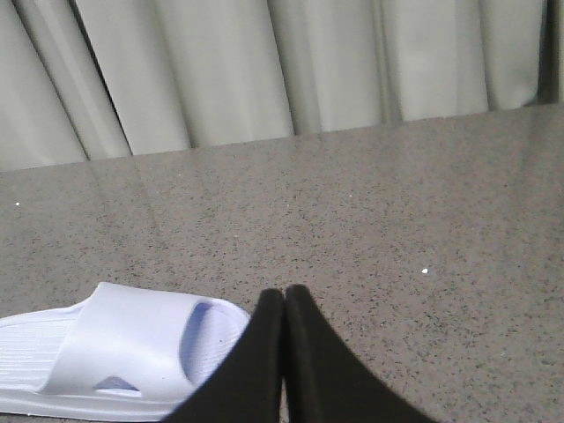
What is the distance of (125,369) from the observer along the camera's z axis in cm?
28.1

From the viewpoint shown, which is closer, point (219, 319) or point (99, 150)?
point (219, 319)

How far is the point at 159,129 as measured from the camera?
66.4cm

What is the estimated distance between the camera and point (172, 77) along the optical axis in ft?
2.081

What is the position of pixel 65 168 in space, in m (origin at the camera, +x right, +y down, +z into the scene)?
(-0.351, -0.054, 0.695)

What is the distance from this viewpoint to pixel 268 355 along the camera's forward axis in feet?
0.263

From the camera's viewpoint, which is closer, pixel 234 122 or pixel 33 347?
pixel 33 347

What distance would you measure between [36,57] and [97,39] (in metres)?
0.109

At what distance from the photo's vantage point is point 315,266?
0.400 m

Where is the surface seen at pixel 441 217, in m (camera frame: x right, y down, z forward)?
(0.157, 0.015, 0.434)

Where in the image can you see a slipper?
[115,352]

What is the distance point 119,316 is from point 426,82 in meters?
0.512

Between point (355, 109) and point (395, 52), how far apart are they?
0.308ft

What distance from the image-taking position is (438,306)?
13.30 inches

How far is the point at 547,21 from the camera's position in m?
0.587

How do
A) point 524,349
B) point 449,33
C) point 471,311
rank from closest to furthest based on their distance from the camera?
point 524,349 < point 471,311 < point 449,33

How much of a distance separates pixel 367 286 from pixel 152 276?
0.686 feet

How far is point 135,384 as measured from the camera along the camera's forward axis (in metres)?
0.281
